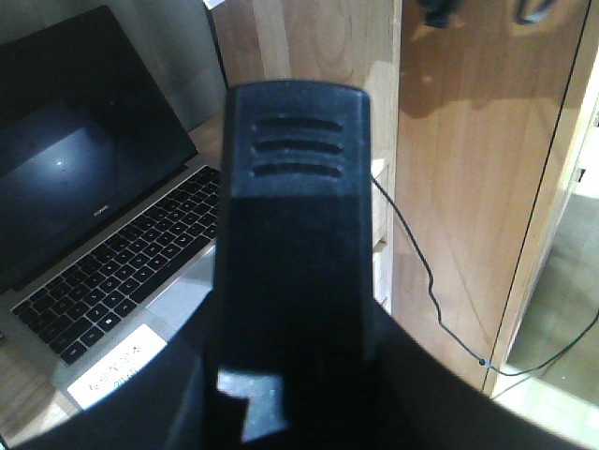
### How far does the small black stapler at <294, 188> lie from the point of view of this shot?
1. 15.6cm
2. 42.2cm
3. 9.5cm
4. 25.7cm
3

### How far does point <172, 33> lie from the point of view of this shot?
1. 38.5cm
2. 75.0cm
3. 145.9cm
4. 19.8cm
2

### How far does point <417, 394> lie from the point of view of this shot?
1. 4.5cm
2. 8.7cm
2

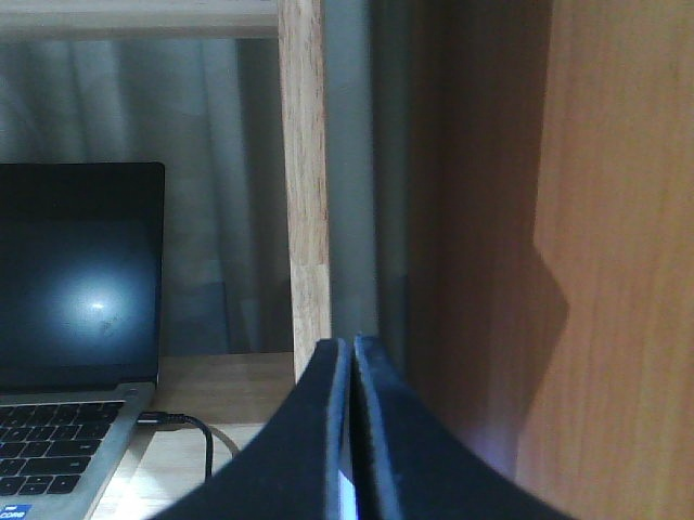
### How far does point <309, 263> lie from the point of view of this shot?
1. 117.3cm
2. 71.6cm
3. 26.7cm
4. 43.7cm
3

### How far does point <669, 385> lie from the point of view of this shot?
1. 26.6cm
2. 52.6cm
1

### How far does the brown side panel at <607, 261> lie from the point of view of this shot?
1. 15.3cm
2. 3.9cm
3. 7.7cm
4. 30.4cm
4

